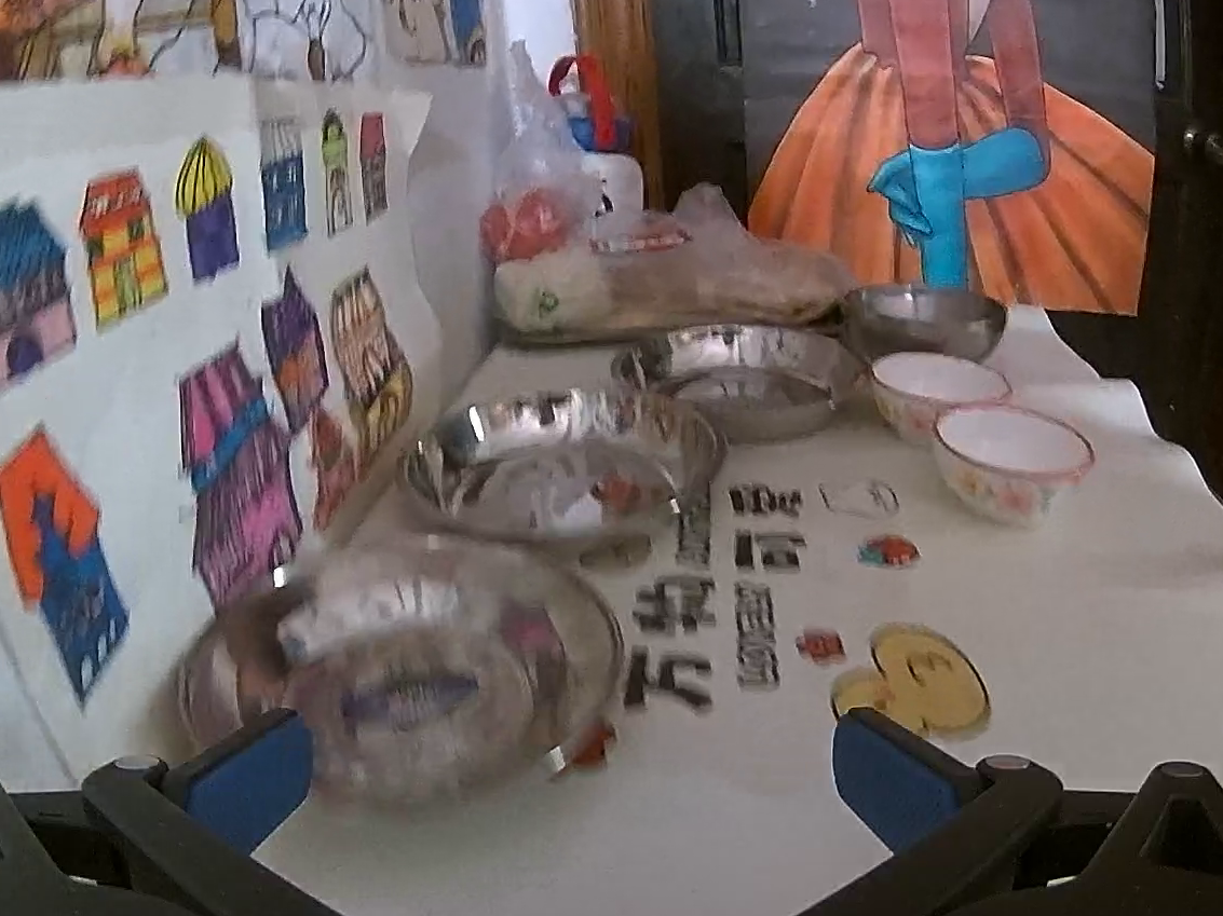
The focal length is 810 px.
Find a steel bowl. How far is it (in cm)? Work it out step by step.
Location: (764, 383)
Opposite edges: (626, 384), (853, 384)
Apparent size = 853 - 626 = 227 px
True size: about 14.4 cm
Distance from the camera = focal length * true size / apparent size = 810 * 14.4 / 227 = 51.4 cm
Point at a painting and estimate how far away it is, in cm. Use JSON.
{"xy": [9, 262], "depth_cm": 17.4}
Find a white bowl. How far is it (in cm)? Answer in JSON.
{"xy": [1040, 466], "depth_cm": 35.7}
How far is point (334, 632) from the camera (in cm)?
30.8
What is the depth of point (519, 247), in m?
0.627
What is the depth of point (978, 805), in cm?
7.9
